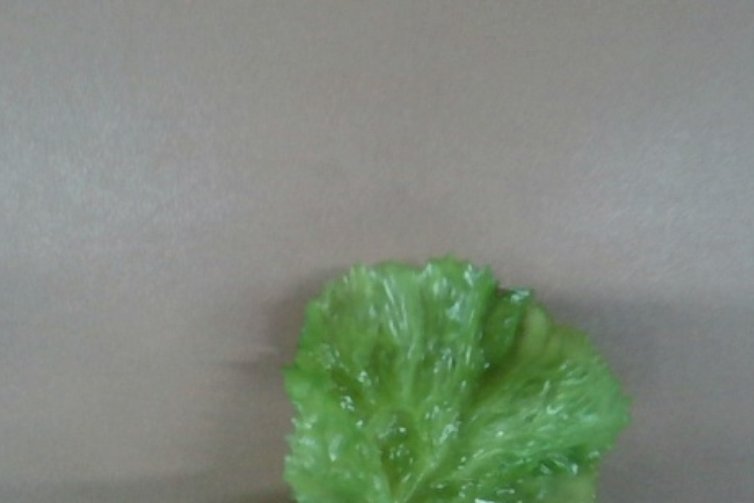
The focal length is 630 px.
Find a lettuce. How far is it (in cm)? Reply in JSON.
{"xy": [452, 409], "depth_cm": 18.3}
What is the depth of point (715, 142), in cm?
20.2
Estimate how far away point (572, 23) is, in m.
0.194
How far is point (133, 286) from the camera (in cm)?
19.0
